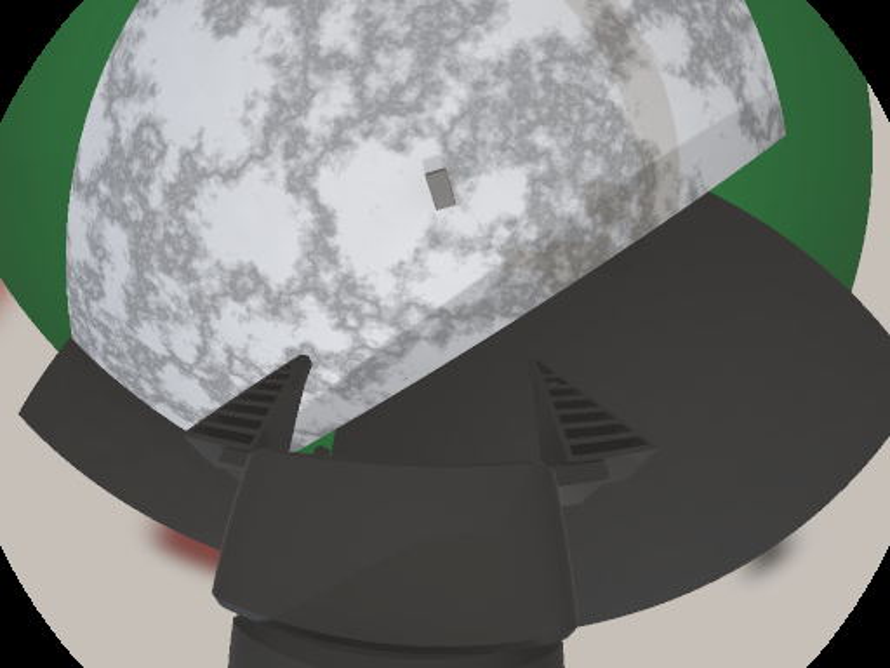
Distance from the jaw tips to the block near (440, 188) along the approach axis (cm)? 27 centimetres
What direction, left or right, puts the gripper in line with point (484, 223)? Right
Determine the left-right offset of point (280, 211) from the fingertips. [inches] Left 8 inches
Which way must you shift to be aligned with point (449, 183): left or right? Right
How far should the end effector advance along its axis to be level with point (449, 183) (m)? 0.27 metres
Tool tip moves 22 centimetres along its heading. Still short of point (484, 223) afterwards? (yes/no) Yes
